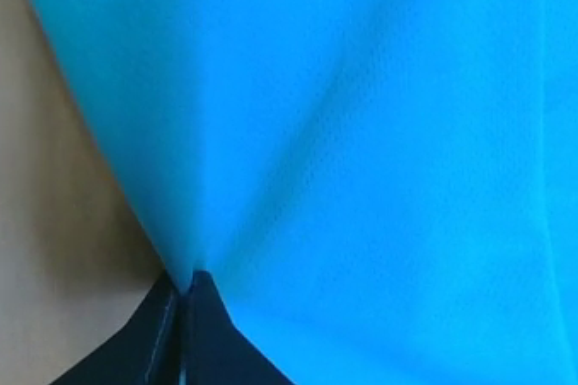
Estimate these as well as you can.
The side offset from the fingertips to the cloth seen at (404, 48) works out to 47 mm right.
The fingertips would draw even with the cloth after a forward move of 32 mm.
